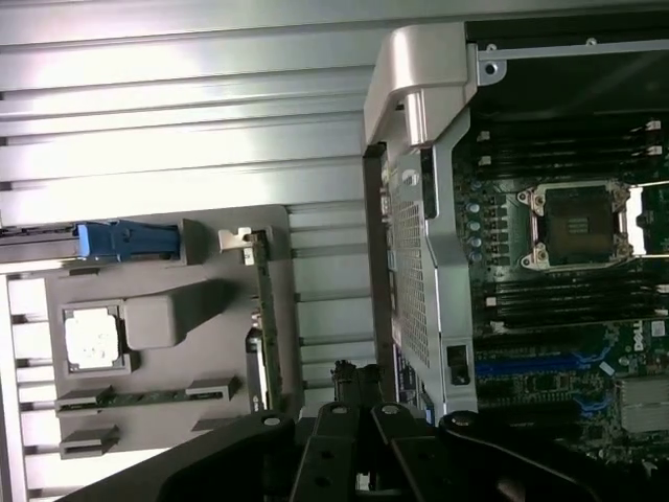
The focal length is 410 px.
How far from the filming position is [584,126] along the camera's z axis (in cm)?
35.0

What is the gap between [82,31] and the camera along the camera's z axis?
36.7 centimetres

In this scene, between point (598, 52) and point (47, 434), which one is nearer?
point (598, 52)

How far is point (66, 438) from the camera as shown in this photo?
35.0 cm

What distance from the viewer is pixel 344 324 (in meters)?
0.373

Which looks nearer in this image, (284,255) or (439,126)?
(439,126)

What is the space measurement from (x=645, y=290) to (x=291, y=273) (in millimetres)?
310

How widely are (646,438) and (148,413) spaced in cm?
44.3

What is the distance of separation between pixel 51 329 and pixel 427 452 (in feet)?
1.274

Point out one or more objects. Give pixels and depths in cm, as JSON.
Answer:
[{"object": "thin green strip", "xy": [266, 313], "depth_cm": 29.7}]

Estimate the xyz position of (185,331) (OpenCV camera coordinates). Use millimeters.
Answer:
(-87, 44, 242)

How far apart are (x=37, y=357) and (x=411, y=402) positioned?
13.43 inches

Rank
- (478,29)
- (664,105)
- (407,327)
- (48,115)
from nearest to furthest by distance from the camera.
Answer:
(478,29) < (407,327) < (664,105) < (48,115)

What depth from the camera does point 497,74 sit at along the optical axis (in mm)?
204

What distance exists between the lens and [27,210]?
0.370 metres

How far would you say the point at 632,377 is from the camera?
35.8cm

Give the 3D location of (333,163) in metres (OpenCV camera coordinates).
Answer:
(0.001, -0.082, 0.368)

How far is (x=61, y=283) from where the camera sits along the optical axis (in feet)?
1.189
